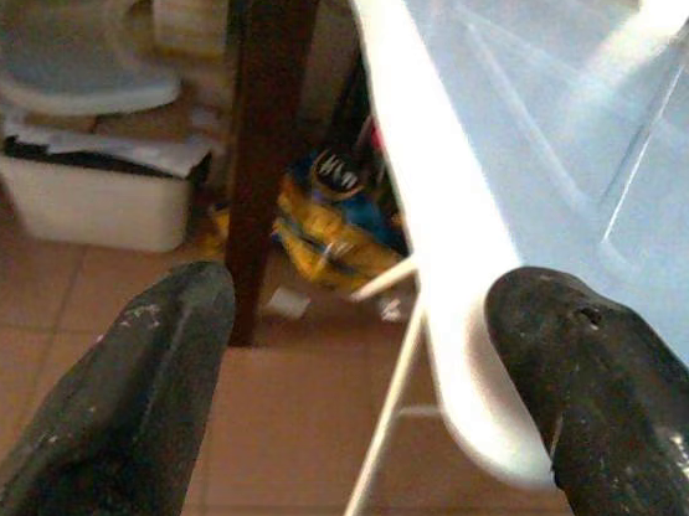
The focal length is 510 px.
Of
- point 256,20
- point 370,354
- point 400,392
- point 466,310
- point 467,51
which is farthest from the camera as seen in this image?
point 370,354

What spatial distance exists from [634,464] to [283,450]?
78.8cm

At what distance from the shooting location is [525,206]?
14.1 cm

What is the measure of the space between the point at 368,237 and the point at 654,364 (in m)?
0.859

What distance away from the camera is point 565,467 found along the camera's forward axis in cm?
7.1

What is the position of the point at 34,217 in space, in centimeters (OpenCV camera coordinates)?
(-52.2, -6.8, 83.7)

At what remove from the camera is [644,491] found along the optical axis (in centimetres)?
5.9

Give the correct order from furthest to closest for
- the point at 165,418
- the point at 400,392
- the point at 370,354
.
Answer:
the point at 370,354 > the point at 400,392 > the point at 165,418

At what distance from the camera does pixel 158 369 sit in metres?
0.064

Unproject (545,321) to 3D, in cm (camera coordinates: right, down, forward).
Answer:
(3.3, 1.0, 8.3)

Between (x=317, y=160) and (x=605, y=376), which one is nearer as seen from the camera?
(x=605, y=376)

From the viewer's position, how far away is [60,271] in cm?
86.0

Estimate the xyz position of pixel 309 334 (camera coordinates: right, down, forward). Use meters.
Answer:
(-0.064, 0.140, 0.925)

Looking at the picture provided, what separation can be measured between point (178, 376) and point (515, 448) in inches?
2.60

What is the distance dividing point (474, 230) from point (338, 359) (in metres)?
0.796

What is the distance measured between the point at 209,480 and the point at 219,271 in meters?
0.736

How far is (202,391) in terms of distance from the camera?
0.082 m

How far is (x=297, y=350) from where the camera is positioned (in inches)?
35.39

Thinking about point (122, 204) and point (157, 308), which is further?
point (122, 204)

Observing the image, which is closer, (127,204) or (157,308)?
(157,308)

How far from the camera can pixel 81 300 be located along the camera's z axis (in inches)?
33.10

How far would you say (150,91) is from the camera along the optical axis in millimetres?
829

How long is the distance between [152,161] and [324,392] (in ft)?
1.564
